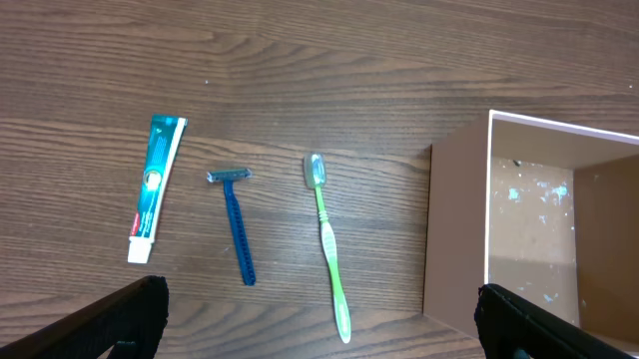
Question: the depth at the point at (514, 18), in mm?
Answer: About 422 mm.

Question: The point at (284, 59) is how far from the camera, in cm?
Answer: About 36.2 cm.

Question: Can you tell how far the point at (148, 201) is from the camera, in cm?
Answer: About 29.5 cm.

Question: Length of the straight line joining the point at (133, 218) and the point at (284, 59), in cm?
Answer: About 22.7 cm.

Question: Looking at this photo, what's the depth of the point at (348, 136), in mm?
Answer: About 356 mm.

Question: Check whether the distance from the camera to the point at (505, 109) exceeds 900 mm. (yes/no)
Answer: No.

